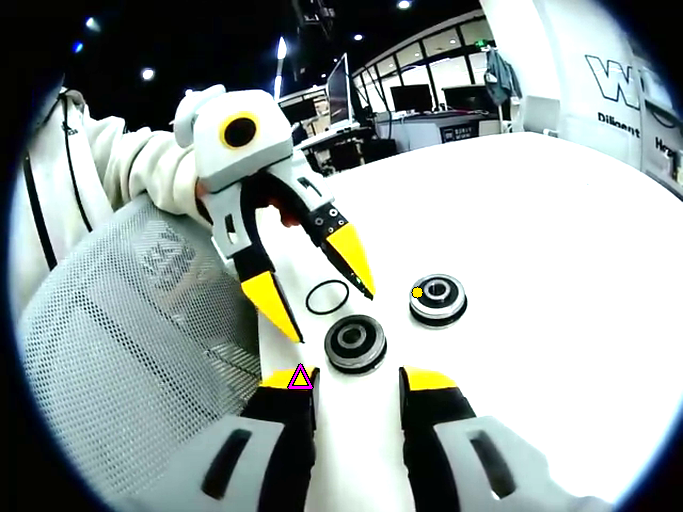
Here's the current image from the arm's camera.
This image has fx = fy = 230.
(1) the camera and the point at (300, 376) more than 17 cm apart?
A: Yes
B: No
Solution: B
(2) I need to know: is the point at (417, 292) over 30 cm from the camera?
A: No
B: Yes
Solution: A
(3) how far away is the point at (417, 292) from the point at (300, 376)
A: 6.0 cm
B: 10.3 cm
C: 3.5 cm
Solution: B
